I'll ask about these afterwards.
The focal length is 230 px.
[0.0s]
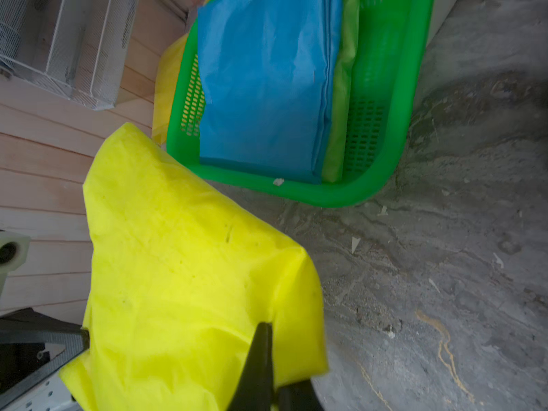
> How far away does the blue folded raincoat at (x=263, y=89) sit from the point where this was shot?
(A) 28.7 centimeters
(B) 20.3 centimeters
A
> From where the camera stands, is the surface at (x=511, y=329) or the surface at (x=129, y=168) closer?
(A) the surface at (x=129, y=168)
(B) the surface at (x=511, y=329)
A
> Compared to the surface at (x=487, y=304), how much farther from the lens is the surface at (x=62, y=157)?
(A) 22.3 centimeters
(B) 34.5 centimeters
B
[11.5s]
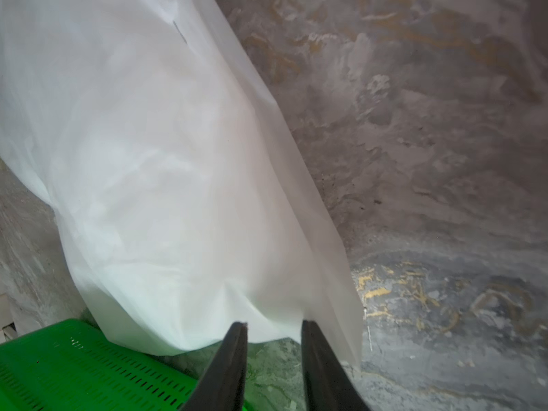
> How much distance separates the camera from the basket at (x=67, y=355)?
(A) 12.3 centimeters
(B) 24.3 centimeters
B
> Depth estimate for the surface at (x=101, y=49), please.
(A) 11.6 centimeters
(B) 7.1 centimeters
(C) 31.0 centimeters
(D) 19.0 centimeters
A
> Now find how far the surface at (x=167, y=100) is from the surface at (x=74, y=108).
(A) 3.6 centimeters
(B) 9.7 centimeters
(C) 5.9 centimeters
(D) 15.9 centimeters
C
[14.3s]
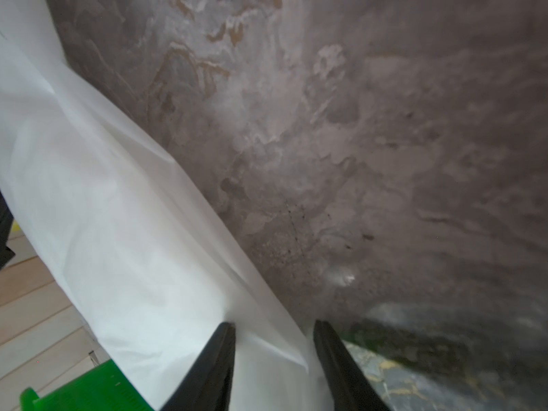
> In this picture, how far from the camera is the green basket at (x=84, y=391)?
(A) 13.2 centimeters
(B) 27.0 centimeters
B
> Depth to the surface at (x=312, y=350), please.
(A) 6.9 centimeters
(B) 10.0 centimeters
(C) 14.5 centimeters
B
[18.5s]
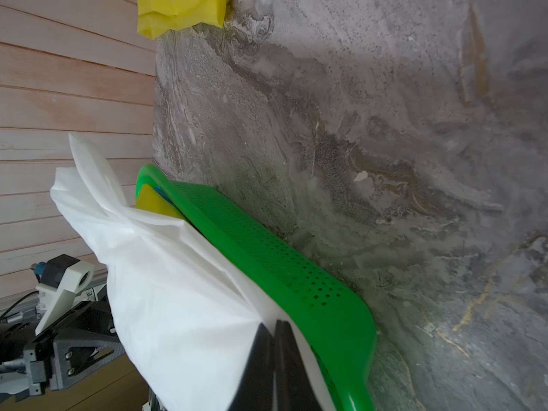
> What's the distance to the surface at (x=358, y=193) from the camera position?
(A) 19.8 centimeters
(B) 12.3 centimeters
A
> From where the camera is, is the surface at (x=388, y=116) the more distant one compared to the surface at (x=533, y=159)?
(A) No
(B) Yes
B
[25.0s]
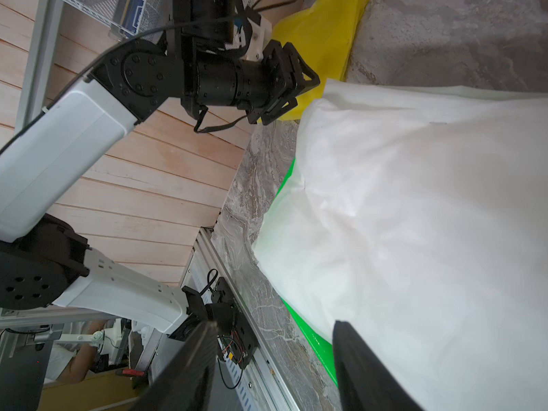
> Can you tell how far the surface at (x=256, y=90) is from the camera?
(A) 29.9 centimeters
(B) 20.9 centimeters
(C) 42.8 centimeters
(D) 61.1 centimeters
A
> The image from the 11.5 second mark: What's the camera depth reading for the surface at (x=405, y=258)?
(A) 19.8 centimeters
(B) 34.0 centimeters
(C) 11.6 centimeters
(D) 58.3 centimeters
C
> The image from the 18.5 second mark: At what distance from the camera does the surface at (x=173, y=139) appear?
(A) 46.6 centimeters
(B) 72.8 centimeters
A
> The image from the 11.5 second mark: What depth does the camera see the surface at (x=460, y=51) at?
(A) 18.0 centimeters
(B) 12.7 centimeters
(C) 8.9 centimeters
C
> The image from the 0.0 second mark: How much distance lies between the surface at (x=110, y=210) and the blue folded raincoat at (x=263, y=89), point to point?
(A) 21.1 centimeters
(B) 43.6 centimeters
A
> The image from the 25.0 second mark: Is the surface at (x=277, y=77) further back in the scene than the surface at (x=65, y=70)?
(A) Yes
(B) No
B
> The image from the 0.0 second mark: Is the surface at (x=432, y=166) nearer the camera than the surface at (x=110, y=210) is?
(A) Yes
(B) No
B
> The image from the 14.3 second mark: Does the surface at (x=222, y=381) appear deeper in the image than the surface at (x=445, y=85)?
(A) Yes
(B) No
A
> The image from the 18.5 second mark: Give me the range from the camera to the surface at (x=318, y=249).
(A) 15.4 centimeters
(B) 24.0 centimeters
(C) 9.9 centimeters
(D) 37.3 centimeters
B
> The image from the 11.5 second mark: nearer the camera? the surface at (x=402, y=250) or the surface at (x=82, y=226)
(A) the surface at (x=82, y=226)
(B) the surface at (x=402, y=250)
B
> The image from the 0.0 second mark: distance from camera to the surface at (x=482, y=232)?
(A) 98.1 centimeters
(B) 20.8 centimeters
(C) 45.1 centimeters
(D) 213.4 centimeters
B
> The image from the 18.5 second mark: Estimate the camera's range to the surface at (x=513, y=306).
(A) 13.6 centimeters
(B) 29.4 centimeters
A
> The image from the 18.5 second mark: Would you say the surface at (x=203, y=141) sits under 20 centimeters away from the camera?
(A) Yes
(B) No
B
